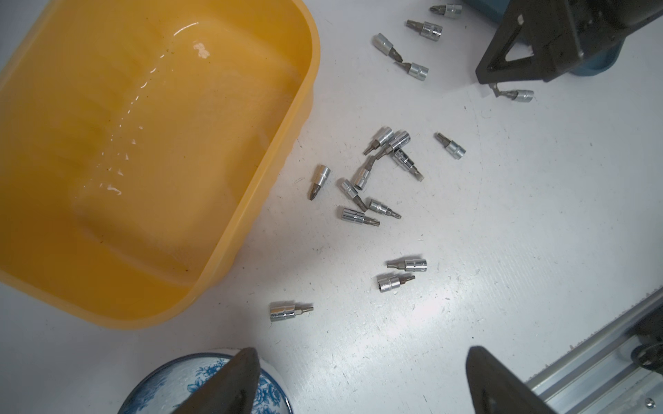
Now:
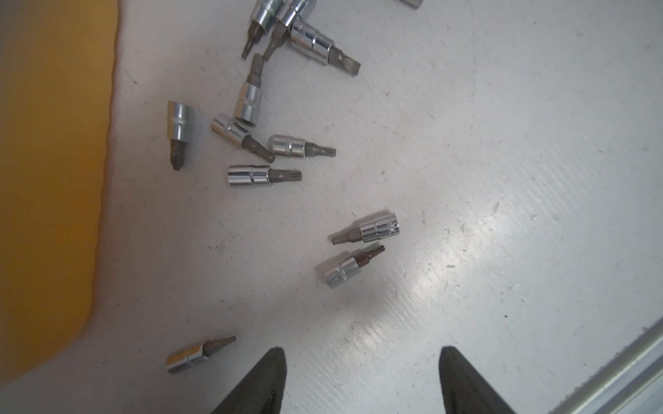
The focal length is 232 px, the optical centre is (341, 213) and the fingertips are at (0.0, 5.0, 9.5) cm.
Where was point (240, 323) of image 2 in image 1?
[316, 300]
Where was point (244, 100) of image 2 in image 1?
[362, 177]
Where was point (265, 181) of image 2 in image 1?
[361, 221]
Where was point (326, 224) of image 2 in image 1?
[384, 254]
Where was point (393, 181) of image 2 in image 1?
[426, 241]
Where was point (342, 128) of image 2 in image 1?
[405, 205]
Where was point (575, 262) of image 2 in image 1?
[514, 315]
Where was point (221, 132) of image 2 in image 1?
[343, 188]
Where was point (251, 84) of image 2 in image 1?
[366, 169]
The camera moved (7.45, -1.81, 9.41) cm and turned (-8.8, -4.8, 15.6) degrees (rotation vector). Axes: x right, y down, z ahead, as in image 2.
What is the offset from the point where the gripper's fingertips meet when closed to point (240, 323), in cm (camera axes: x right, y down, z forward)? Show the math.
Match in image 1: (316, 300)
Lens distortion: small
With the camera's turn undone = (316, 300) rotated by (8.8, 4.8, -15.6) degrees = (354, 262)
Parallax in x = 354 − 240 = 114 px
Pixels from centre = 354 − 341 = 13 px
Depth = (focal length × move right − pixels from centre × move ahead) ÷ parallax = (232 × 7.45 − 13 × 9.41) ÷ 114 = (1728.4 − 122.33) ÷ 114 = 1606.07 ÷ 114 = 14.1 cm
Right of the camera ≈ -6.2 cm
Down from the camera ≈ 6.3 cm
From the fingertips = (right, down, depth) − fingertips = (-6.2, 6.3, 14.1) − (0.0, 5.0, 9.5) = (-6.2, 1.3, 4.6) cm
Would the fingertips close on that exact spot? no
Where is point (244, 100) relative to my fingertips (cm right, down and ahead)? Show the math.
Match in image 1: (362, 177)
Lens distortion: small
With the camera's turn undone = (362, 177) rotated by (8.8, 4.8, -15.6) degrees = (367, 132)
Parallax in x = 367 − 244 = 123 px
Pixels from centre = 367 − 341 = 26 px
Depth = (focal length × move right − pixels from centre × move ahead) ÷ parallax = (232 × 7.45 − 26 × 9.41) ÷ 123 = (1728.4 − 244.66) ÷ 123 = 1483.74 ÷ 123 = 12.1 cm
Right of the camera ≈ -5.0 cm
Down from the camera ≈ -5.5 cm
From the fingertips = (right, down, depth) − fingertips = (-5.0, -5.5, 12.1) − (0.0, 5.0, 9.5) = (-5.0, -10.5, 2.6) cm
Would the fingertips close on that exact spot? no
